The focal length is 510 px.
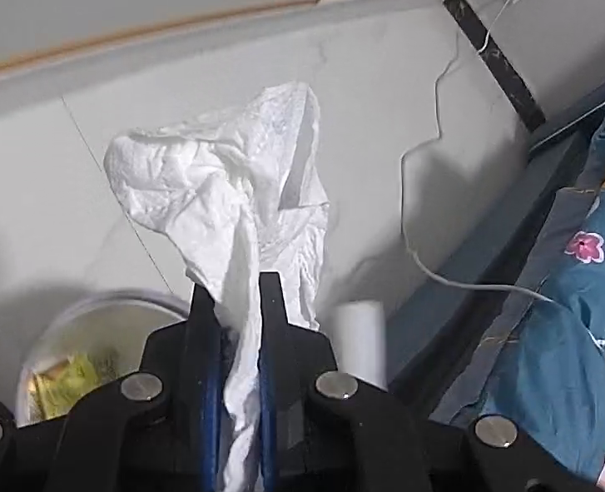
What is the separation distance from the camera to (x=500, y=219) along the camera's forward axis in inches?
37.79

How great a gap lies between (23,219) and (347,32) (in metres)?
0.83

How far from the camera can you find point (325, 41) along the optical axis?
3.403ft

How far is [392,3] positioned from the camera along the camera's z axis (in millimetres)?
1183

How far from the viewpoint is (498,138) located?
4.378 feet

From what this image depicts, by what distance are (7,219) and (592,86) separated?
148.6cm

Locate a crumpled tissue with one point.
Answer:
[235,194]

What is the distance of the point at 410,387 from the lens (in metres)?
0.54

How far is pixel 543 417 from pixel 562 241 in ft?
0.92

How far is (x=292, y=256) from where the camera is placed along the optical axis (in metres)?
0.12

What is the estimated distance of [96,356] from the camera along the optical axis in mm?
553

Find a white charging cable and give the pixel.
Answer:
(404,193)

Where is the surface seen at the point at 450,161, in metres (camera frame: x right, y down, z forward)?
(0.348, -0.187, 1.154)

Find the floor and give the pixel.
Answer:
(36, 177)

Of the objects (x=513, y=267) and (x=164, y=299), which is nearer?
(x=164, y=299)

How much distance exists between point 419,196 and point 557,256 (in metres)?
0.50

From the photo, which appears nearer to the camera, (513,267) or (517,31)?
(513,267)

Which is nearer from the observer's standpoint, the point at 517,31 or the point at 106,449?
the point at 106,449

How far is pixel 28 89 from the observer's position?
57.4 cm

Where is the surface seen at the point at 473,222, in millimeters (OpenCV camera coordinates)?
(388, -43, 1125)
